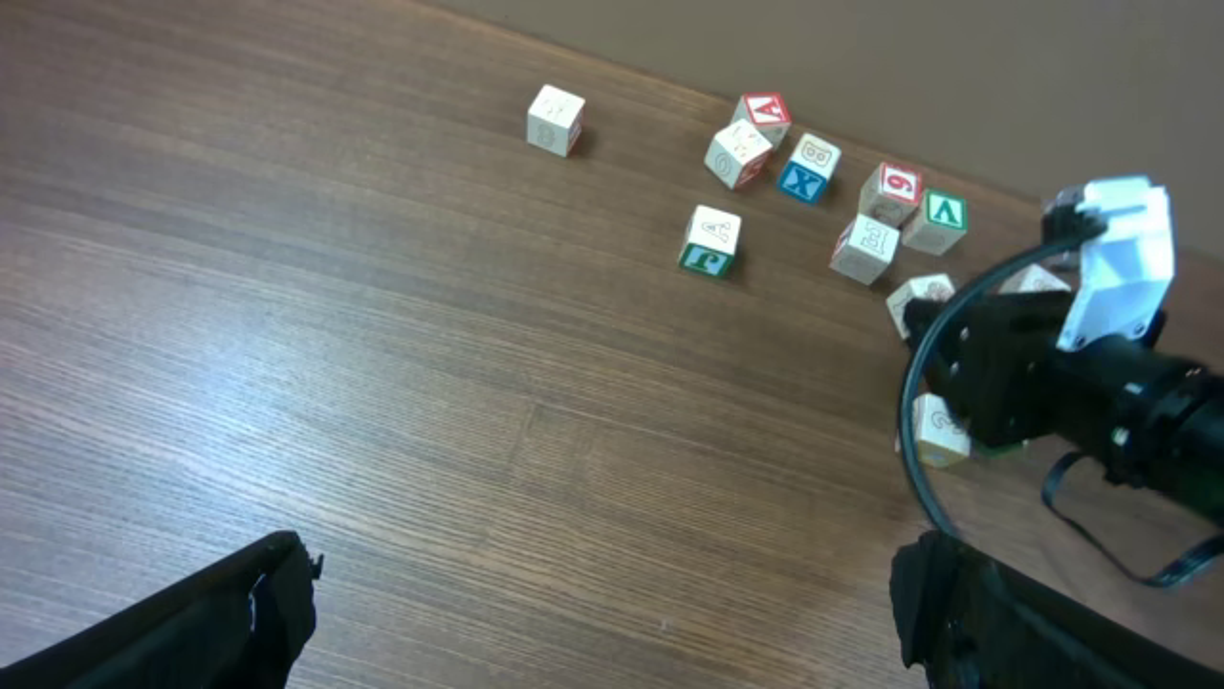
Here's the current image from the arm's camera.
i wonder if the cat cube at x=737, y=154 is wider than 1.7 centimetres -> Yes
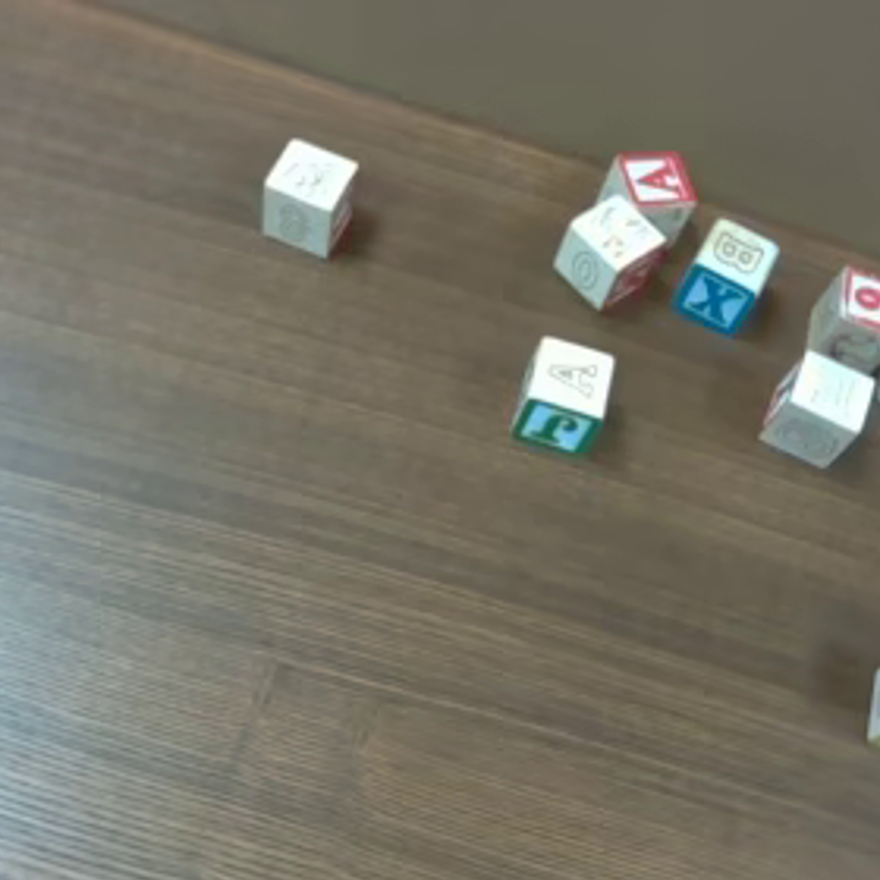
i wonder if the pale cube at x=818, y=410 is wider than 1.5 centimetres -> Yes
